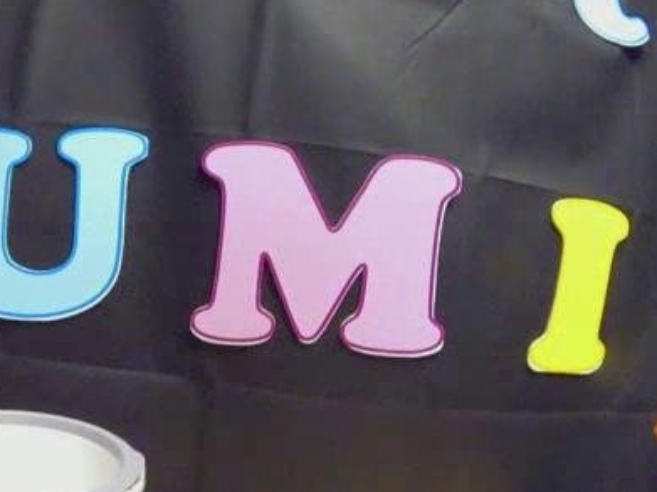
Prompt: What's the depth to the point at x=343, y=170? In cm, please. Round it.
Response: 71cm

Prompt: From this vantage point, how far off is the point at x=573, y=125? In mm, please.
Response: 773mm

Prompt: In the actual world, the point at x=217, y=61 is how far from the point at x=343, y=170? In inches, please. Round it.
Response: 9in

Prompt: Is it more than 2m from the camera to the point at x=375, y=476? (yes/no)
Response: no

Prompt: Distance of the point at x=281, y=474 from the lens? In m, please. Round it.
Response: 0.70m

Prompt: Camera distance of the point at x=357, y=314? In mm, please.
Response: 709mm

